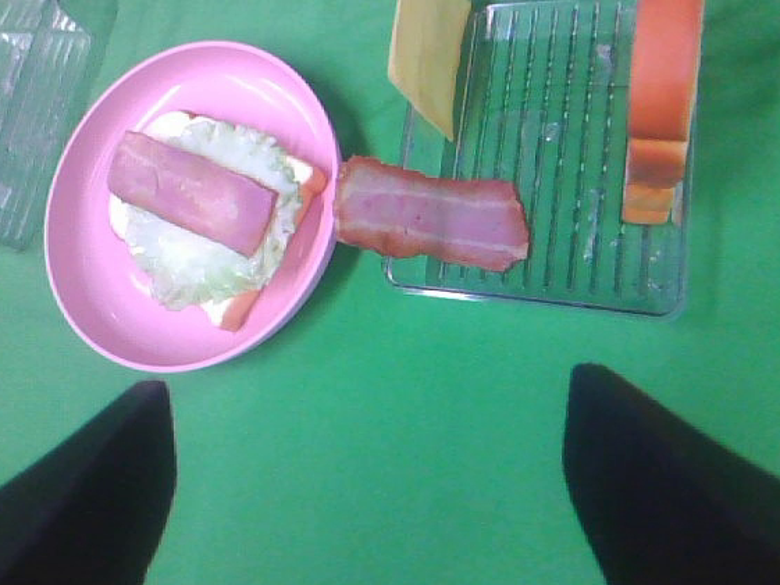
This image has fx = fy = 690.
Identify whether the bacon strip located at (396, 211) is left or right of the gripper in the image.
Right.
Question for the scene: gripper goes 19 inches ahead in its facing direction — is the bacon strip located at (396, 211) still beyond it? Answer yes or no.
No.
